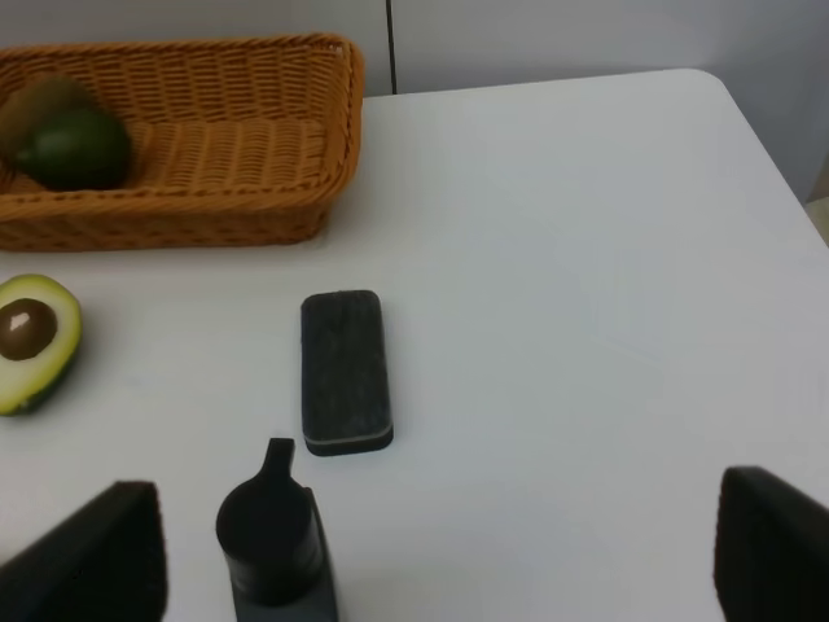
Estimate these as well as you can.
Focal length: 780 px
- Of the gripper's left or right sides in the wrist camera view, which one lacks the halved avocado?
- right
- If the halved avocado must leave the photo by the nearest side, which way does it travel, left or right?
- left
